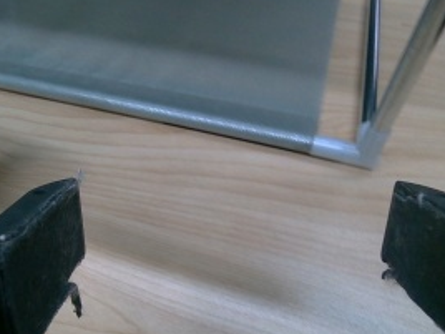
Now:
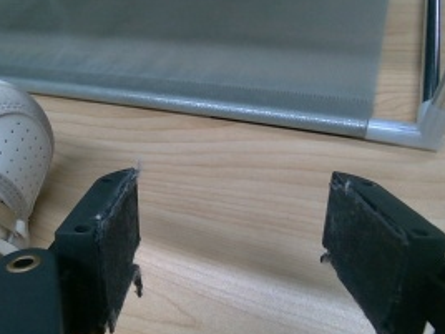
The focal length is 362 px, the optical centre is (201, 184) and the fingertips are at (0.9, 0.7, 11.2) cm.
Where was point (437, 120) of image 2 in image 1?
[374, 141]
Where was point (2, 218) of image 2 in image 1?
out of view
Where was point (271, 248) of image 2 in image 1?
[218, 257]
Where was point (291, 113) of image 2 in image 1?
[242, 125]
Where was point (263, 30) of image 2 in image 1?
[217, 41]
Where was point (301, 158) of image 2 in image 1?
[250, 169]
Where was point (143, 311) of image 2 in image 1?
[86, 320]
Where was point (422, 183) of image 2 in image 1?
[359, 199]
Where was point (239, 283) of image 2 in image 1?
[186, 291]
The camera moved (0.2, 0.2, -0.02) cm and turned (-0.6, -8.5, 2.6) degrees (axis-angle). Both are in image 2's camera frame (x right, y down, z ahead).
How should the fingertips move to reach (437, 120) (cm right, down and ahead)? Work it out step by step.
Same point in image 1: (374, 141)
Lens distortion: small
Without the rotation = (374, 141) rotated by (0.6, 8.5, -2.6) degrees = (443, 123)
Disparity in x = 443 - 437 = 6 px, too small to triangulate
Depth by eye ≈ 16.7 cm
Right of the camera = (x - centre x) * depth / focal length = (437 - 201) * 16.7 / 362 = 10.9 cm
Down from the camera = (y - centre y) * depth / focal length = (120 - 184) * 16.7 / 362 = -3.0 cm
From the fingertips = (right, down, depth) - fingertips = (10.9, -3.0, 16.7) - (0.9, 0.7, 11.2) = (10.0, -3.7, 5.5) cm
Would the fingertips close on that exact spot? no
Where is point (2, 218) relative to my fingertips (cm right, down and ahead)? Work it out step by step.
Same point in image 1: out of view, so can't triangulate
Depth by eye ≈ 14.8 cm
Right of the camera = (x - centre x) * depth / focal length = (2 - 201) * 14.8 / 362 = -8.1 cm
Down from the camera = (y - centre y) * depth / focal length = (218 - 184) * 14.8 / 362 = 1.4 cm
From the fingertips = (right, down, depth) - fingertips = (-8.1, 1.4, 14.8) - (0.9, 0.7, 11.2) = (-9.0, 0.7, 3.6) cm
Would the fingertips close on that exact spot? no
